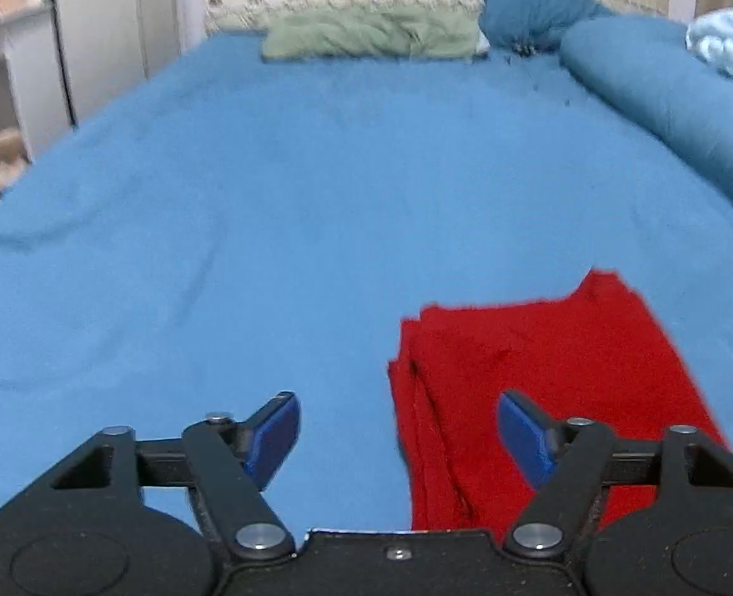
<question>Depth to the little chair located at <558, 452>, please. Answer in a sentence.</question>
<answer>This image doesn't seem to have a little chair in it.</answer>
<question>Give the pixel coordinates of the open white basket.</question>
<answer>I can't spot any open white basket.</answer>
